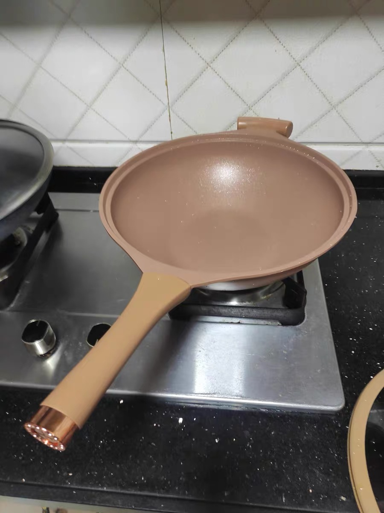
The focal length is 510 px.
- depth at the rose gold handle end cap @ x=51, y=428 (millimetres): 424
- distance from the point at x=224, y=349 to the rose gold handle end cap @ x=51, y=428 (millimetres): 262
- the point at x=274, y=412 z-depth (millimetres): 592
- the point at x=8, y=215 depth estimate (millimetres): 594
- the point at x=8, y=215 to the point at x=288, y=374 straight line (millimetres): 376
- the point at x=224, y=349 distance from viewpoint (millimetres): 633
